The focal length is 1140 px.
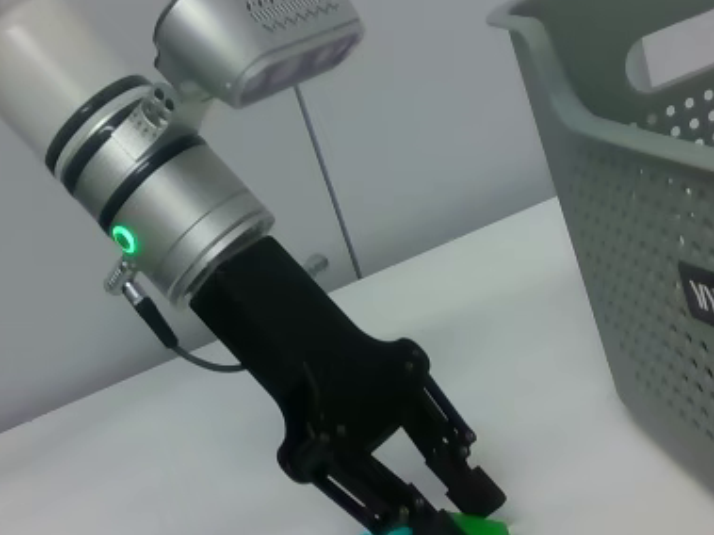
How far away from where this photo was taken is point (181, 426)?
704 millimetres

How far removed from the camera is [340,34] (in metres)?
0.487

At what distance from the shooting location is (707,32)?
2.770 ft

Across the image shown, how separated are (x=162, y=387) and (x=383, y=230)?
0.717 ft

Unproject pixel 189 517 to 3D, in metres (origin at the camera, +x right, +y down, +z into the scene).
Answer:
(-0.088, 0.131, 0.592)

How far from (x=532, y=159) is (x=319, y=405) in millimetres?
505

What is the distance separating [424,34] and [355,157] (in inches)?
4.08

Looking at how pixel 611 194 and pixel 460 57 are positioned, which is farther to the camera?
pixel 460 57

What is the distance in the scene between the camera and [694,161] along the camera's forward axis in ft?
1.159

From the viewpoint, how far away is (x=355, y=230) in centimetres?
87.9

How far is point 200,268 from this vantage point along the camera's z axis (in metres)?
0.457

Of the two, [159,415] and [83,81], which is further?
[159,415]

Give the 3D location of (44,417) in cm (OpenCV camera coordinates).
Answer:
(-22.3, 10.7, 80.3)

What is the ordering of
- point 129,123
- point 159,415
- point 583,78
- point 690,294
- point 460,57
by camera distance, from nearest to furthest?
point 690,294 < point 129,123 < point 583,78 < point 159,415 < point 460,57

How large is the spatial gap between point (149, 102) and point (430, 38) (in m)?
0.421

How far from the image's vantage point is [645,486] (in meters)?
0.492

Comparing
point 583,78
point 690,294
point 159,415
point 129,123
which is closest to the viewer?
point 690,294

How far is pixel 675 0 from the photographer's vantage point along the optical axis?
1.788ft

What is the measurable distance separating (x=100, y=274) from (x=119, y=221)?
14.36 inches

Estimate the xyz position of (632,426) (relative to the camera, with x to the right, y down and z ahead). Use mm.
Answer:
(127, 74, 538)

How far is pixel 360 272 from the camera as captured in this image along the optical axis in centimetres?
88.9

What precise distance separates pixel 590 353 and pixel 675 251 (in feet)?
0.730

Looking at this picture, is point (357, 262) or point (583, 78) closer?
point (583, 78)
